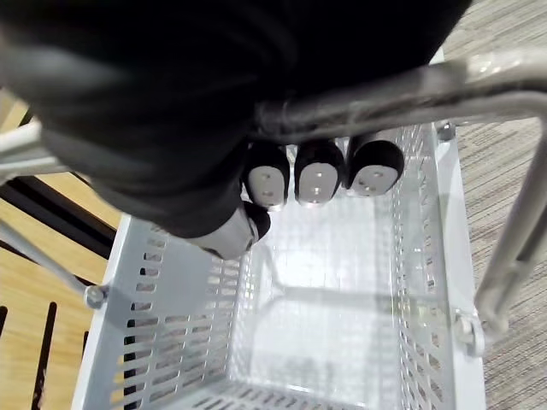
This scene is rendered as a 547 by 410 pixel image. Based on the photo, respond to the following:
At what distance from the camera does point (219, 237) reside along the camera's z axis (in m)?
0.091

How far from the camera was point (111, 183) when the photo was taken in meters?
0.061

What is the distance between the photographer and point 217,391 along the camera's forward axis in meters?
0.309

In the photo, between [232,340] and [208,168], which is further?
[232,340]

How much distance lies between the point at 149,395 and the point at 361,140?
0.284 meters

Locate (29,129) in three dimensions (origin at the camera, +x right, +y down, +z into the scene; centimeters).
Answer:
(-6.5, -2.3, 7.0)

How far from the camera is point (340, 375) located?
0.318 m

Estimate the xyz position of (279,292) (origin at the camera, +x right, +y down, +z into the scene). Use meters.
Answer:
(0.019, 0.112, 0.371)

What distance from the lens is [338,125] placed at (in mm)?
63

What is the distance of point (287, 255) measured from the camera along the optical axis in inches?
15.12

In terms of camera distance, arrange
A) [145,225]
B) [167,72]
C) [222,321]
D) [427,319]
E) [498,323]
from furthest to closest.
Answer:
1. [222,321]
2. [145,225]
3. [427,319]
4. [498,323]
5. [167,72]

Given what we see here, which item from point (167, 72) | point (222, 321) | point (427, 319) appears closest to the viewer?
point (167, 72)

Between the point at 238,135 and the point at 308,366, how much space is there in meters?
0.348

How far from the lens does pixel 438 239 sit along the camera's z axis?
0.485 feet

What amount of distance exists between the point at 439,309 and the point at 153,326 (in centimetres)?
23.6

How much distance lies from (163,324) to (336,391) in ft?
0.728

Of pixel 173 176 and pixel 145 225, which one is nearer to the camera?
pixel 173 176

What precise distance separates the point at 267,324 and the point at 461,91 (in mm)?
360

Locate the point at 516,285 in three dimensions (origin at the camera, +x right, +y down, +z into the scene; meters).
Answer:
(0.080, 0.023, 0.081)

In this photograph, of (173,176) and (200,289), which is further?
(200,289)

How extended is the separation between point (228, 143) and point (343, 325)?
13.21 inches

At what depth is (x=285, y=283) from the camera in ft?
1.224

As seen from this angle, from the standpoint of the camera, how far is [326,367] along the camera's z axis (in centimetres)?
32.4
